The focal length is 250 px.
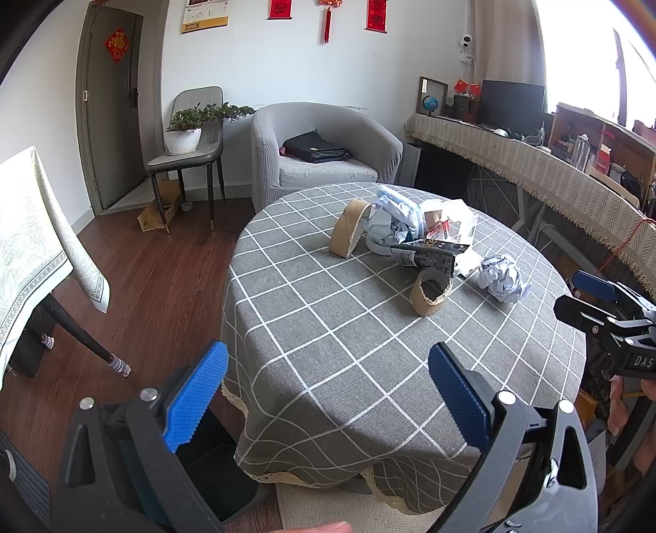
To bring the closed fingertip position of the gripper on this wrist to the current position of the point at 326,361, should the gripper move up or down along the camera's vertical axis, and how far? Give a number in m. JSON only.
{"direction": "down", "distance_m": 0.026}

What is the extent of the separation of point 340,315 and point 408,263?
8.5 centimetres

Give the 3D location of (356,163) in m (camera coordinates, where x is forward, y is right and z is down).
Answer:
(1.206, 0.158, -0.557)

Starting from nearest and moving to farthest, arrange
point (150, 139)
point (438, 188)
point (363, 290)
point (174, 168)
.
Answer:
point (363, 290) < point (174, 168) < point (438, 188) < point (150, 139)

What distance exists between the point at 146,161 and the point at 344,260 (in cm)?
292.2

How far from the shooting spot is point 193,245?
3.834 feet

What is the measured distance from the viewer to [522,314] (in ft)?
0.688

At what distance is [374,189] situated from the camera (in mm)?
448

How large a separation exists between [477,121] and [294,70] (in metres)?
1.293

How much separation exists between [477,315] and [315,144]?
1.315m

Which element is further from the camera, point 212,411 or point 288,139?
point 288,139

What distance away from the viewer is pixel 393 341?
0.182 metres

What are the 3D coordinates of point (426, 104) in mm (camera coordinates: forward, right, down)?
(1345, 687, -1145)

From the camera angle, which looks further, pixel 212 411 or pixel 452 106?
pixel 452 106

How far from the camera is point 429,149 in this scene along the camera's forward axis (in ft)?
4.505

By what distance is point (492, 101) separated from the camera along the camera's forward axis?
1.118 meters

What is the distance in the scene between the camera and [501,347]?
177mm

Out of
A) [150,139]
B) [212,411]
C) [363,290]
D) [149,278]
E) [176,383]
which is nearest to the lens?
[176,383]

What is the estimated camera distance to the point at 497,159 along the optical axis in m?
0.835

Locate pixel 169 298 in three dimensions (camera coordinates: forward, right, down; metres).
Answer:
(0.869, -0.631, 0.106)

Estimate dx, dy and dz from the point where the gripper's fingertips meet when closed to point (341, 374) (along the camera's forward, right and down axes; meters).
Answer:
(0.027, 0.011, 0.033)

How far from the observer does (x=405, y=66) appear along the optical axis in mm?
1218

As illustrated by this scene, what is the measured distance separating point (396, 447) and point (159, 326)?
912mm

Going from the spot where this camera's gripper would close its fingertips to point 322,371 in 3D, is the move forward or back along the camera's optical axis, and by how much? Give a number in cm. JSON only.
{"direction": "forward", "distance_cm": 2.8}

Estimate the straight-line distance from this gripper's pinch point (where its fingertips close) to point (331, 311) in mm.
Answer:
72

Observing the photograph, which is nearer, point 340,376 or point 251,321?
point 340,376

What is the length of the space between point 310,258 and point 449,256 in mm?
136
